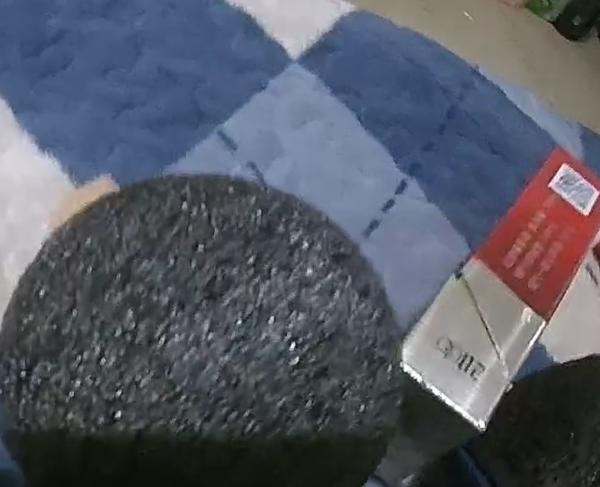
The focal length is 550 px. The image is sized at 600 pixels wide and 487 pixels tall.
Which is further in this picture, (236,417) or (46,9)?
(46,9)

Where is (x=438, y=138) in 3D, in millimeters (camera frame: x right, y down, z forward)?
(52, -39, 201)

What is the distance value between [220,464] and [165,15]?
0.158 metres

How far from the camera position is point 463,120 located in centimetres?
21.3

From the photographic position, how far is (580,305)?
0.194m

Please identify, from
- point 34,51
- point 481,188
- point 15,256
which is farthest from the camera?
point 481,188

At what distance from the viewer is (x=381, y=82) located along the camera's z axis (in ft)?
0.673

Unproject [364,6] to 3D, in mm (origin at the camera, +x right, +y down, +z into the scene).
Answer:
(158, -526, 1163)

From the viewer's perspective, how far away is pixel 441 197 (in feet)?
0.611

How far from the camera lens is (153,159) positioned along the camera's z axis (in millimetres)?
152

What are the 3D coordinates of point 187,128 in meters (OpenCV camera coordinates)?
(-0.032, -0.035, 0.161)

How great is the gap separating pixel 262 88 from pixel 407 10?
119.9 centimetres

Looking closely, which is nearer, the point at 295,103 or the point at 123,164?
the point at 123,164

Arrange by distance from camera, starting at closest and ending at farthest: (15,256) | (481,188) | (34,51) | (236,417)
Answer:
(236,417) < (15,256) < (34,51) < (481,188)

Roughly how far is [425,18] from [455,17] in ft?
0.428

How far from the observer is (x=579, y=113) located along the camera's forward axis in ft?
4.500

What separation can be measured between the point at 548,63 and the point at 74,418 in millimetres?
1657

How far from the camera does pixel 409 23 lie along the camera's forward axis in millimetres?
1205

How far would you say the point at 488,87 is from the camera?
0.236m

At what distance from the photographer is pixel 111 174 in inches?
5.69

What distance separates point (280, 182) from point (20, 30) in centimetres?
9.7

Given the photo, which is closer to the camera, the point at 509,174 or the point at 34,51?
the point at 34,51

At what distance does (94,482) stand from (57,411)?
12mm
